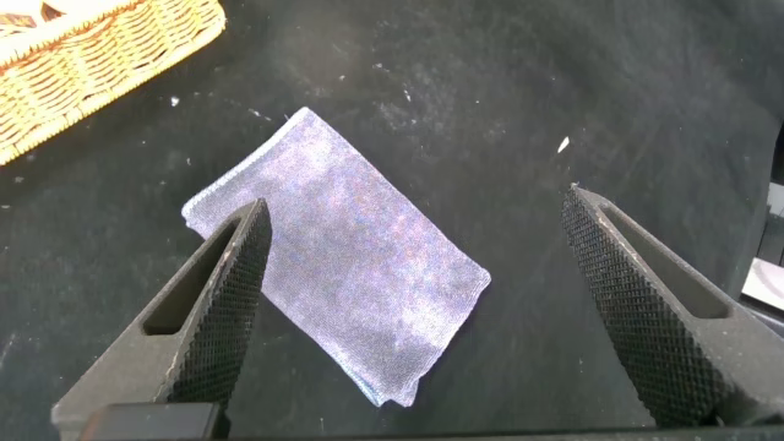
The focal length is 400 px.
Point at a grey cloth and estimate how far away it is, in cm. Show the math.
Location: (374, 283)
Endpoints: (245, 160), (442, 349)
Span in the image = √((442 − 245)² + (349 − 160)²) = 273 px
Real span ≈ 17.8 cm
Distance = focal length × real span ÷ span in the image = 400 × 17.8 ÷ 273 = 26.1 cm
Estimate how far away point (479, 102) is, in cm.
34.5
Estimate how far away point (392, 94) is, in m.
0.324
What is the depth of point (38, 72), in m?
0.212
